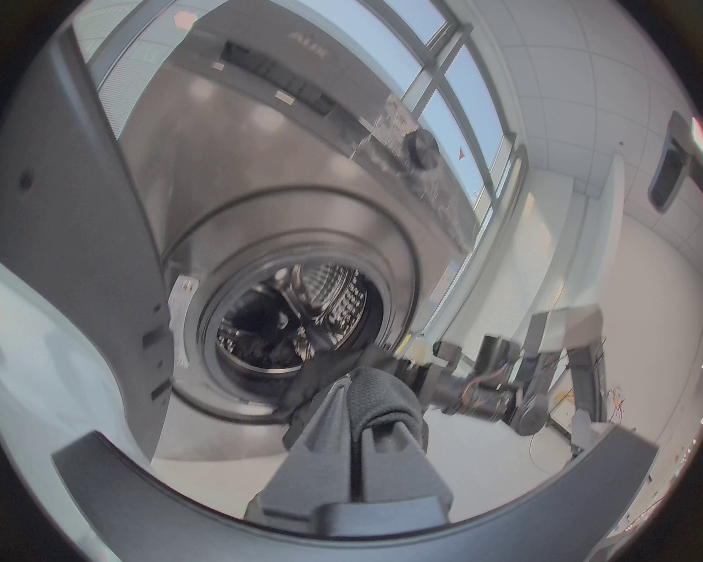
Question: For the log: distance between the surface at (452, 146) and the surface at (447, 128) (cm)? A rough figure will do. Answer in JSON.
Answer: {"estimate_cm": 16}

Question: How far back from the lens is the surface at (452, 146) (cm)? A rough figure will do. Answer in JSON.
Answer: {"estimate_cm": 127}

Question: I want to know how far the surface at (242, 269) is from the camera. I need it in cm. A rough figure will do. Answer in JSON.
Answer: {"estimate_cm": 19}

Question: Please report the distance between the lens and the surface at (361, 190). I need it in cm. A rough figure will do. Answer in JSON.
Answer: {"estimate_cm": 21}

